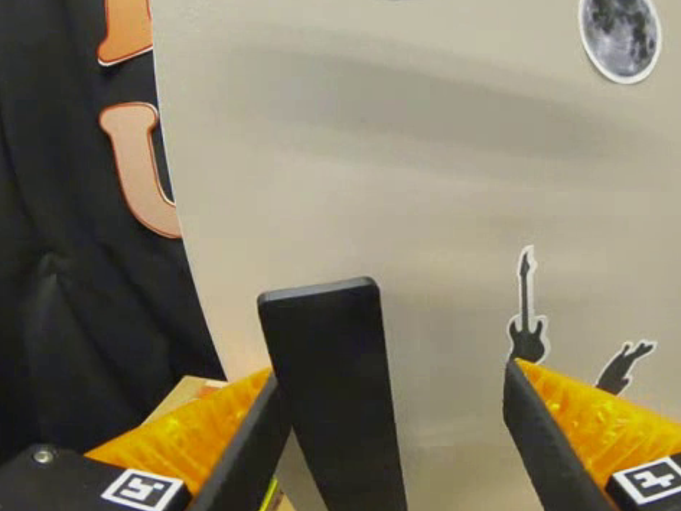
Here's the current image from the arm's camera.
Which is further into the scene, the point at (85, 98) or the point at (121, 396)?

point at (121, 396)

In three-dimensional space, how far apart are the point at (85, 98) and the point at (121, 396), in mm?

598

Could you check if the point at (98, 426) is closer to the camera than 1600mm? Yes or no?

yes

From where this photo was taken, how far away is the point at (107, 329), in mm?

775

How far is the point at (87, 402) from me, looking through this camera, in mm?

781

